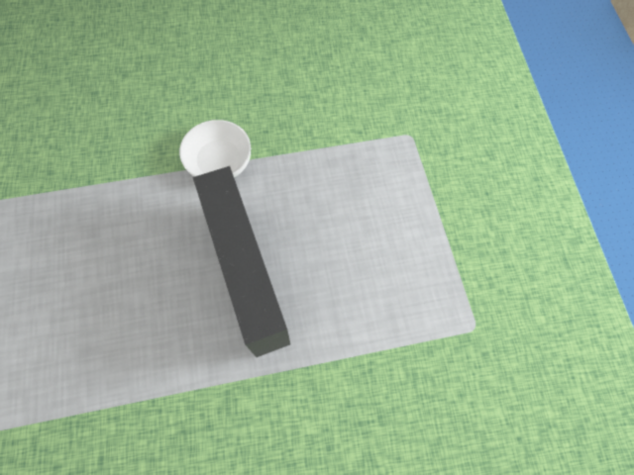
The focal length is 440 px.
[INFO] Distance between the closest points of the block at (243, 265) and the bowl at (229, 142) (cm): 3.0 centimeters
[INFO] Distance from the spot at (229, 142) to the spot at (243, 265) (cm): 22.7 centimeters
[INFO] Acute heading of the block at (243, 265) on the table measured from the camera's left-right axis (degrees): 69°
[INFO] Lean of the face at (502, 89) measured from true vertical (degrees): 90°
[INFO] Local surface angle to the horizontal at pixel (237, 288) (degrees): 0°
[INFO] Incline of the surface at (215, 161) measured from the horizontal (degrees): 0°
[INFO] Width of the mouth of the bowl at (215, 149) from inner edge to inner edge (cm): 8.5 centimeters
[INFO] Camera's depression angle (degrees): 68°
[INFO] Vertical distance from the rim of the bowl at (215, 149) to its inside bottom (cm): 2.2 centimeters
